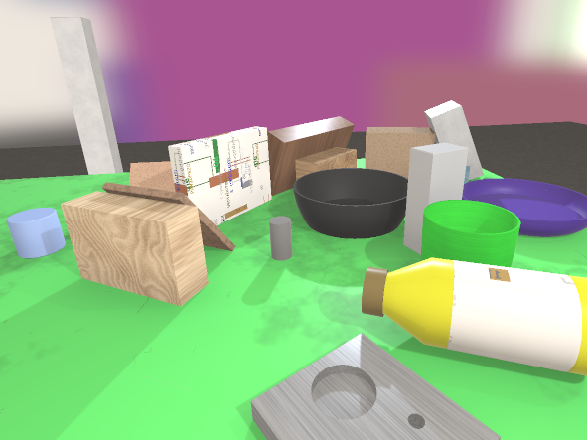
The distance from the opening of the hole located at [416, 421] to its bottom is 0.7 centimeters.
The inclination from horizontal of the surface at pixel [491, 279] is 16 degrees.
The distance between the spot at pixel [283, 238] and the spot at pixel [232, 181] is 12.3 centimeters.
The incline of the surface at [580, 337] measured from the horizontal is 69 degrees.
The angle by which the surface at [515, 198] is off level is 2 degrees.
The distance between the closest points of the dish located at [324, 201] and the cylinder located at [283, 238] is 3.6 centimeters.
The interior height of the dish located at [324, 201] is 3.7 centimeters.
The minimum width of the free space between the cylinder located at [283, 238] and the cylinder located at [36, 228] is 20.9 centimeters.
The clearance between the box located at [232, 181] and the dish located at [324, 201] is 5.2 centimeters.
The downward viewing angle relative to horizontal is 24 degrees.
